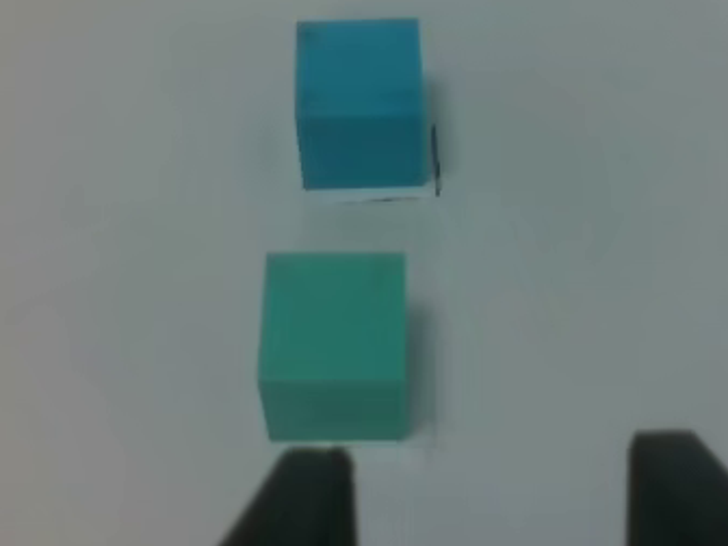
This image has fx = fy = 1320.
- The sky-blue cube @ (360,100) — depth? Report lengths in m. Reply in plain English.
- 0.410 m or so.
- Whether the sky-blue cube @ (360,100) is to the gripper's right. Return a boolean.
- False
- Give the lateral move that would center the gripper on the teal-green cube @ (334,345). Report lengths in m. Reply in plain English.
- About 0.024 m left.
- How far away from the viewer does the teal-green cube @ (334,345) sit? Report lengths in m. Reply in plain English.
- Looks like 0.361 m.
